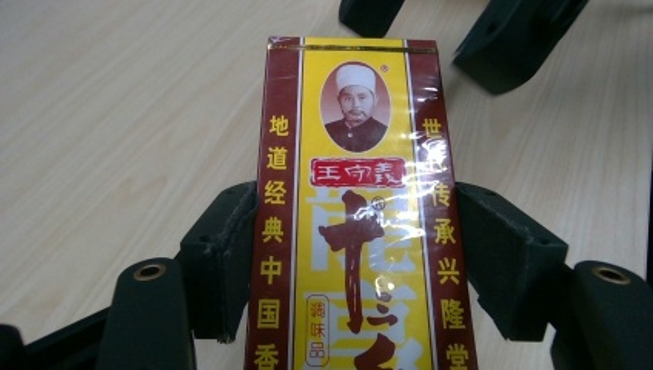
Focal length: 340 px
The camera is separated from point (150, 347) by 47 mm.
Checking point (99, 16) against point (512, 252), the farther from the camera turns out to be point (99, 16).
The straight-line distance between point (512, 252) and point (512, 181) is 116 mm.
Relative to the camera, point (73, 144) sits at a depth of 227 mm.
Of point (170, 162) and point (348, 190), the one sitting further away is point (170, 162).
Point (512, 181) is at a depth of 169 mm.
